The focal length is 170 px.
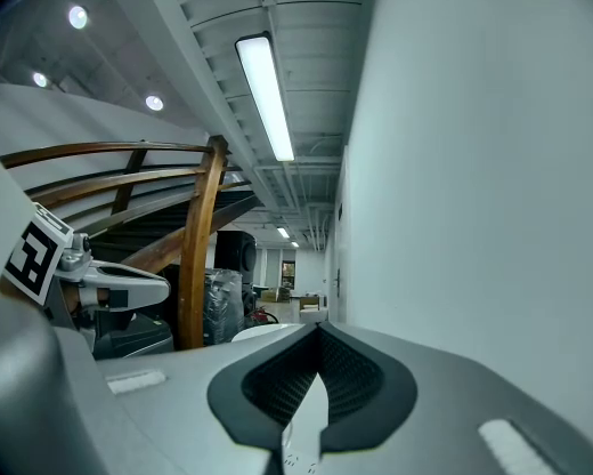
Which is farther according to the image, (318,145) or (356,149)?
(318,145)

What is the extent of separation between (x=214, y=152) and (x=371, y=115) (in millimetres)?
1306

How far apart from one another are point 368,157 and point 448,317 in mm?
694

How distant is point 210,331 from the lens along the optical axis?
153.3cm

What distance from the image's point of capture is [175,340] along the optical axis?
1183 millimetres

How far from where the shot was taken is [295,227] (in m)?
3.599

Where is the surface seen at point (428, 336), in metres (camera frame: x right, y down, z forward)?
(0.240, 0.185, 0.239)

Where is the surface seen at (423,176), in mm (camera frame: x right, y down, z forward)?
(253, -127, 285)

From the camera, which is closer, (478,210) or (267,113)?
(478,210)

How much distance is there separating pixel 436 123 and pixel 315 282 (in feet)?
13.511

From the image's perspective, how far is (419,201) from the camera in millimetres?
307

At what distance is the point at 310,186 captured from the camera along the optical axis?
2.408 meters

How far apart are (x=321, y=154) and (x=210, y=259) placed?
3894mm

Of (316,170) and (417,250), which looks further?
(316,170)

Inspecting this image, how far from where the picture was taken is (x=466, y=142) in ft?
0.518

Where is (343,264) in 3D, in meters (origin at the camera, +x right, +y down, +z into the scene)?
(0.402, 0.230, 1.433)

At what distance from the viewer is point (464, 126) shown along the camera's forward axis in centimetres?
15.5

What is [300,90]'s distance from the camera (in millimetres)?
1165

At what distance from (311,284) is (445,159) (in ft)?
13.489

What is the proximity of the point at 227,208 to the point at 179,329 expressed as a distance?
131.3cm

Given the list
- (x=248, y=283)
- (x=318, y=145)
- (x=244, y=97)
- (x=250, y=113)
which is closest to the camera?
(x=244, y=97)

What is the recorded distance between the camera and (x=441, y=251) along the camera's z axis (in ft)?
0.762

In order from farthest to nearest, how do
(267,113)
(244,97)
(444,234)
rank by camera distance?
(244,97) > (267,113) > (444,234)
